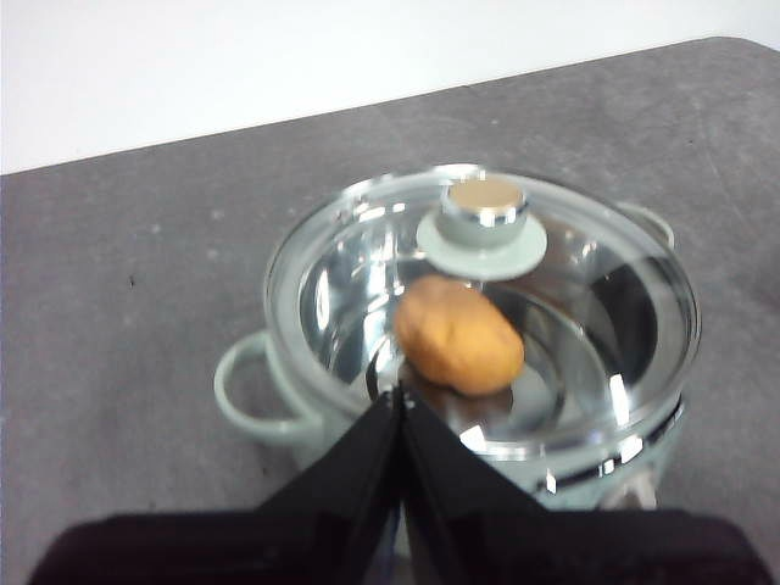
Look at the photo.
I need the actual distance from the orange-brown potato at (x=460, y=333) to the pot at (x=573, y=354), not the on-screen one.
127 mm.
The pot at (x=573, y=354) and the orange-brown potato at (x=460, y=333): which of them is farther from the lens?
The pot.
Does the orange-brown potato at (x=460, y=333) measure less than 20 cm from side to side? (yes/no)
Yes.
